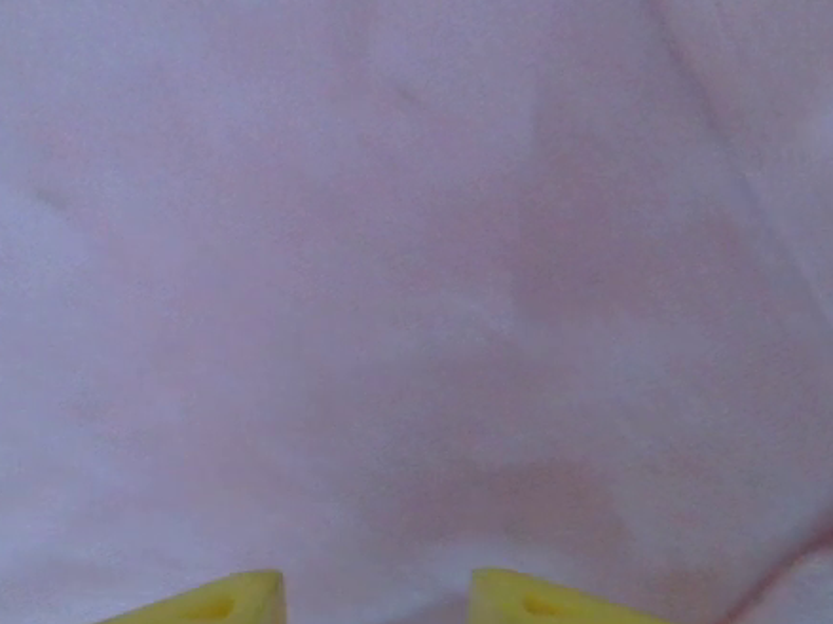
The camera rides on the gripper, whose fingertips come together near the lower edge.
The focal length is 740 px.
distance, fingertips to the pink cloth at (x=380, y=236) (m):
0.048
